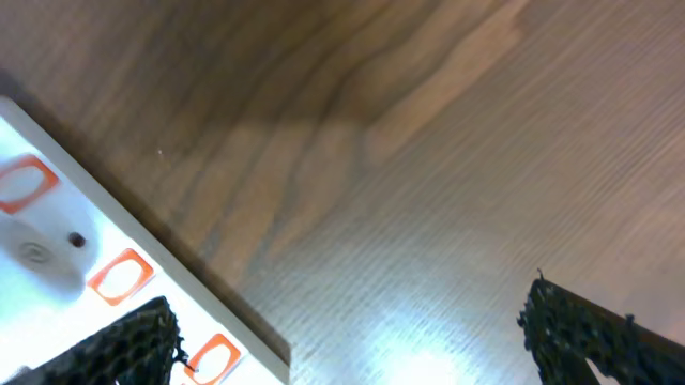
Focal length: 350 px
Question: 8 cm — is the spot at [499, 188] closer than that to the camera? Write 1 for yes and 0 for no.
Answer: 0

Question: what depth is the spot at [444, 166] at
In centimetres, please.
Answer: 17.7 cm

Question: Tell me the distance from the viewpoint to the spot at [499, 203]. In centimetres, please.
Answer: 18.2 cm

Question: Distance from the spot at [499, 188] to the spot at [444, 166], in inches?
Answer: 1.3 in

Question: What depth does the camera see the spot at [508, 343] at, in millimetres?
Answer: 191 mm

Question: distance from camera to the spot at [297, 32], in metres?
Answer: 0.164 m

